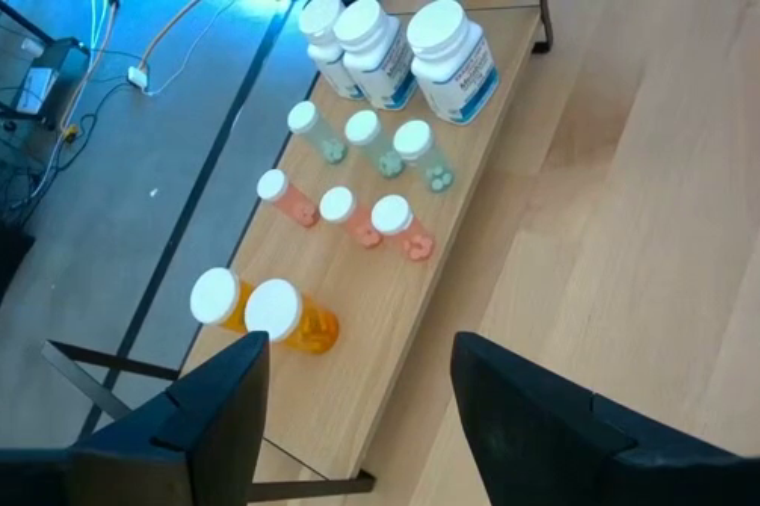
> If the photo is flipped horizontally, on which side of the white bottle near (454, 67) would the white cap near (272, 311) appear: left or right?
right
> Rejecting the object shown higher in the frame, which of the white cap near (272, 311) or the white bottle near (454, 67) would be chosen?
the white cap
> In a 180-degree rotated copy of this photo, is the gripper to the right of the white cap near (272, 311)?
no
> Suppose someone nudged the white bottle near (454, 67) farther from the gripper. In the camera's view, would it shift right or left?
right
> After turning the picture upside down, would the white cap near (272, 311) end up nearer the bottom edge than the white bottle near (454, 67)?
no
